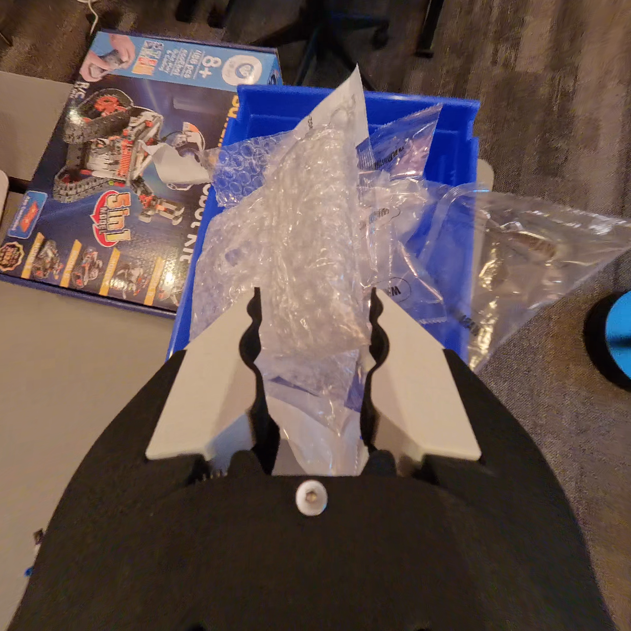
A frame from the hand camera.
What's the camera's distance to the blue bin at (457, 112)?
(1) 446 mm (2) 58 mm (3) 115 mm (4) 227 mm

(4) 227 mm

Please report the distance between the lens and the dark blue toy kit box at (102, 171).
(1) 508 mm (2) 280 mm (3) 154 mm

(2) 280 mm

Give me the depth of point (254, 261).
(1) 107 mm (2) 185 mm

(2) 185 mm

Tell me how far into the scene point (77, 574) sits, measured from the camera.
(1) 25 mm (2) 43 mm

(2) 43 mm

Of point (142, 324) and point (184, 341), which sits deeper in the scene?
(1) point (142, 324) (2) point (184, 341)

(1) point (142, 324)

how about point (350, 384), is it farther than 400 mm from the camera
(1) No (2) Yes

(1) No

